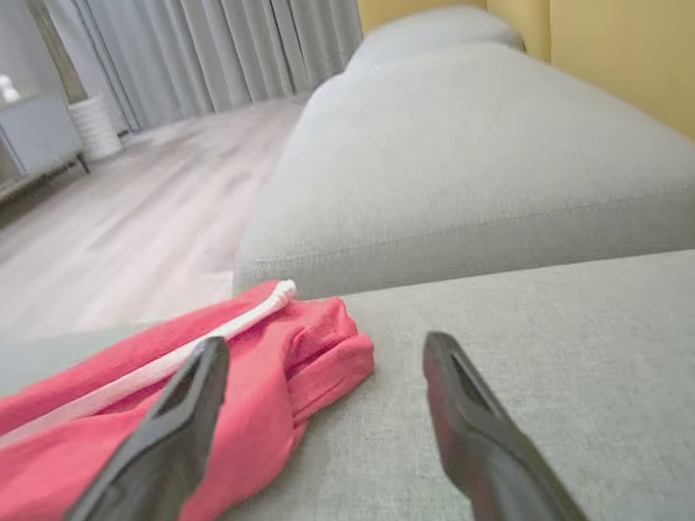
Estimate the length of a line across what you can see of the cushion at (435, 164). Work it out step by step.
Real size ≈ 51.2 cm
Edges: (265, 187), (676, 133)
Apparent size = √((676 - 265)² + (187 - 133)²) = 415 px
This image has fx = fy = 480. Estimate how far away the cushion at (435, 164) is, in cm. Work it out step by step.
Distance from the camera = focal length · real size / apparent size = 480 · 51.2 / 415 = 59.2 cm
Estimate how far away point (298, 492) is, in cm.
21.7
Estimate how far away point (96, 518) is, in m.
0.06
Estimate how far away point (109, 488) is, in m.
0.07
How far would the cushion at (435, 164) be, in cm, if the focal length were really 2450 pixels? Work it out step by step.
Distance from the camera = focal length · real size / apparent size = 2450 · 51.2 / 415 = 302.3 cm
